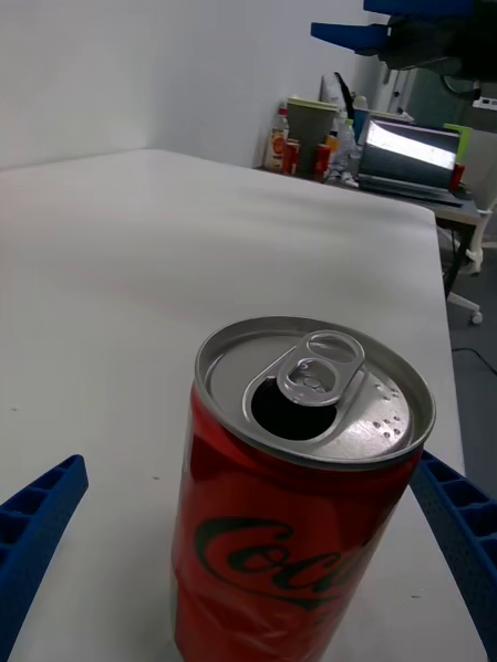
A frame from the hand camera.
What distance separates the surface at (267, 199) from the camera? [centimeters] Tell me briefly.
Looks like 67.4 cm.
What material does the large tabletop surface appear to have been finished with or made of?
Smooth white laminate or painted board
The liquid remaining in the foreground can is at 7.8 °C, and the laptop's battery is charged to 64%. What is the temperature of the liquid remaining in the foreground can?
7.8 °C
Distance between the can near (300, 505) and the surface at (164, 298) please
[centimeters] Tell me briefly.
Around 27.9 cm, point to point.
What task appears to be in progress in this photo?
A gripper appears to be approaching an opened drink can in order to grasp it.
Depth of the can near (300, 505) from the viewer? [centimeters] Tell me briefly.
7.9 cm, roughly.
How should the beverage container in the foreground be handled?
Grip it gently and keep it upright
